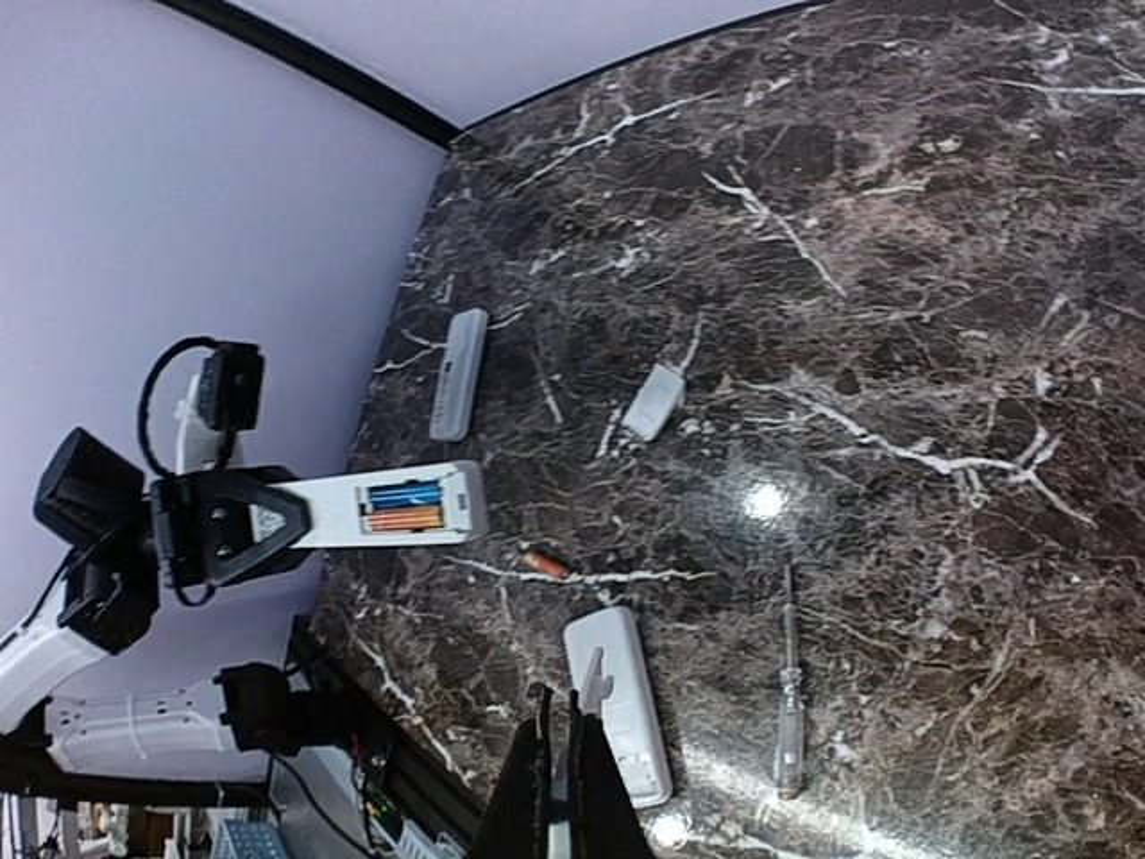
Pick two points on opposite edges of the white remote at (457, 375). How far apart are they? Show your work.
True span: about 13.2 cm
Edge pixels: (446, 440), (470, 310)
Span in the image = sqrt((470 - 446)^2 + (440 - 310)^2) = 132 px
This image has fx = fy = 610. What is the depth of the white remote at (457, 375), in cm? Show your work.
Distance from the camera = focal length * true span / span in the image = 610 * 13.2 / 132 = 61.0 cm
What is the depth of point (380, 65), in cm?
69.1
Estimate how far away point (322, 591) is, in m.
0.719
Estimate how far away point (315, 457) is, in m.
0.764
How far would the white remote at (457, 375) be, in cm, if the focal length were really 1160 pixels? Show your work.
Distance from the camera = focal length * true span / span in the image = 1160 * 13.2 / 132 = 116.0 cm
